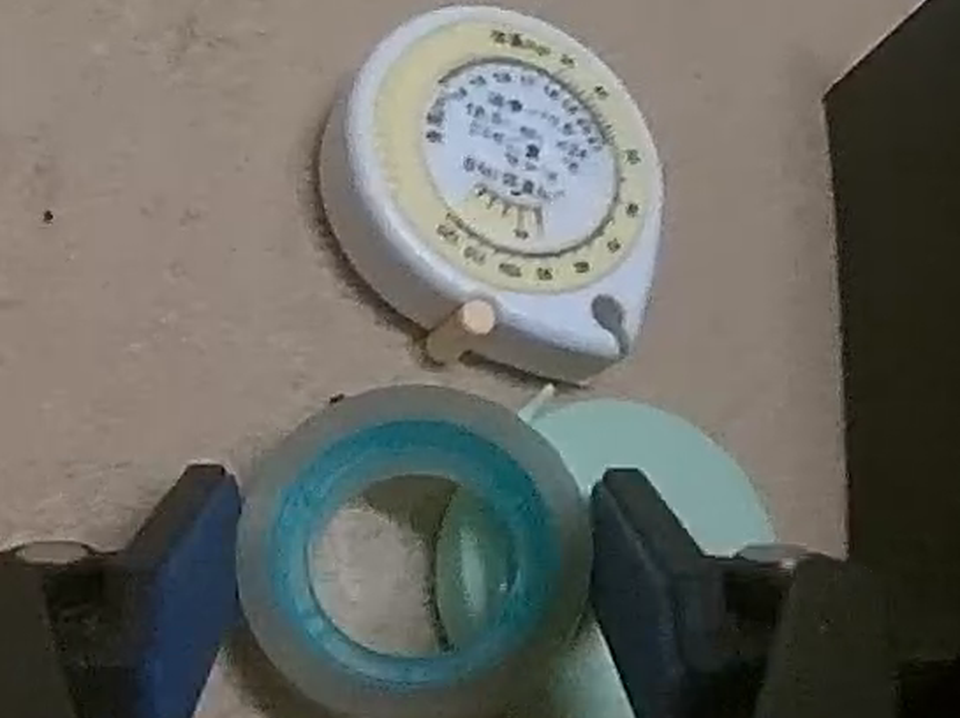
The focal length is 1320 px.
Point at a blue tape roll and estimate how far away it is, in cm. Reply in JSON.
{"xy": [453, 437], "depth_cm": 15.4}
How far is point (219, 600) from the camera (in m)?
0.132
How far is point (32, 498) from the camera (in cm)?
16.0
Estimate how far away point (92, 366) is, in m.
0.172
